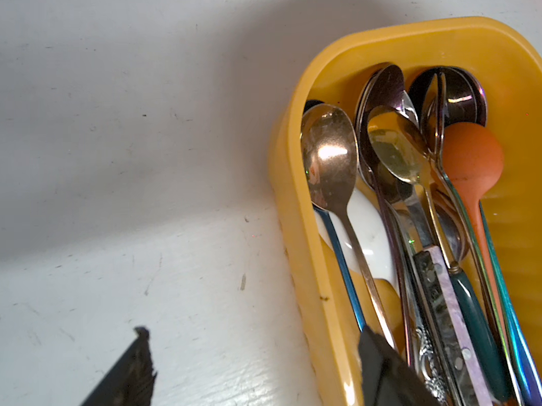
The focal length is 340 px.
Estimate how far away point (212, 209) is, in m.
0.190
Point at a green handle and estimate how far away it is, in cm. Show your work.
Location: (488, 356)
Edges: (455, 273), (506, 400)
Span in pixels = sqrt((506 - 455)^2 + (400 - 273)^2) = 137 px
Real span: about 7.8 cm
Distance = focal length * real span / span in pixels = 340 * 7.8 / 137 = 19.4 cm
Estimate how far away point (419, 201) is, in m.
0.200
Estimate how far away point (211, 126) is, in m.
0.195
